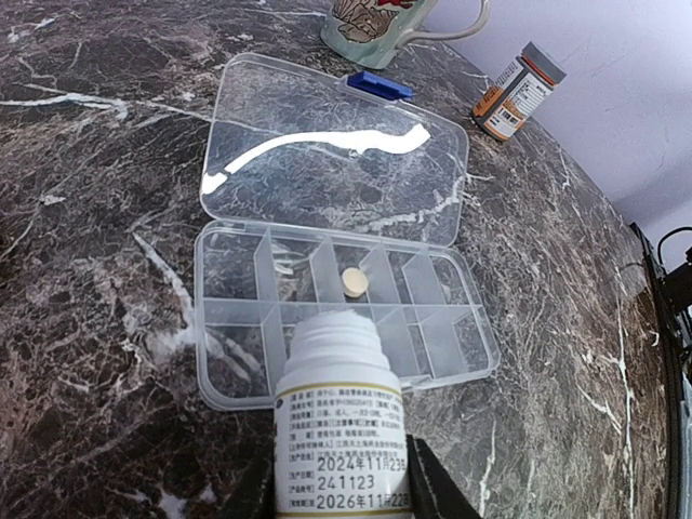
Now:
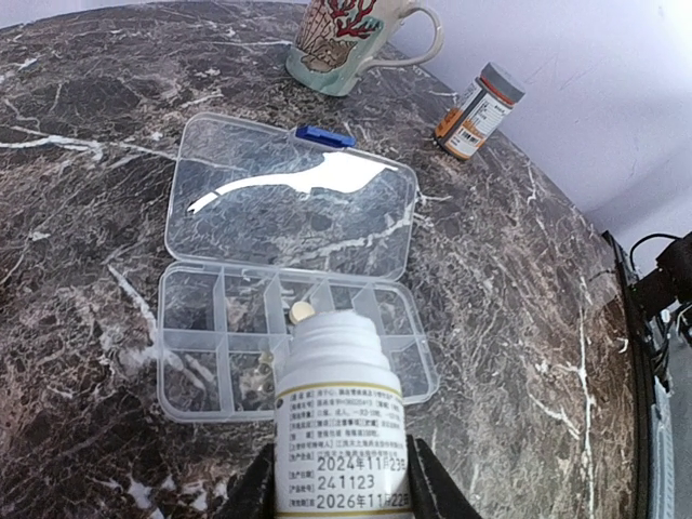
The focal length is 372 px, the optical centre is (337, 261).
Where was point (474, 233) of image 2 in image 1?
[518, 215]
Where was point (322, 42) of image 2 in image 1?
[362, 11]
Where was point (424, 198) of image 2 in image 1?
[469, 176]
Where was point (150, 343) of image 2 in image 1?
[184, 325]
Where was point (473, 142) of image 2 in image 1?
[512, 122]
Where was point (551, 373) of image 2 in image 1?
[596, 364]
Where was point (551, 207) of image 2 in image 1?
[584, 194]
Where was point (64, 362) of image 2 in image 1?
[79, 348]
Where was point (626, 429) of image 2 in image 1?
[660, 425]
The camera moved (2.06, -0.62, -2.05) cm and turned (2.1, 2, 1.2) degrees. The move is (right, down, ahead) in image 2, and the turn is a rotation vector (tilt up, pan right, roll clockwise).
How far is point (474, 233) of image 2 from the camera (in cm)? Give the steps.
Same point in image 1: (518, 215)
Lens distortion: too large to triangulate
Estimated depth: about 31.2 cm
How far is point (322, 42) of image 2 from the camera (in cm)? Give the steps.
Same point in image 1: (362, 11)
Lens distortion: too large to triangulate
Estimated depth: about 29.3 cm
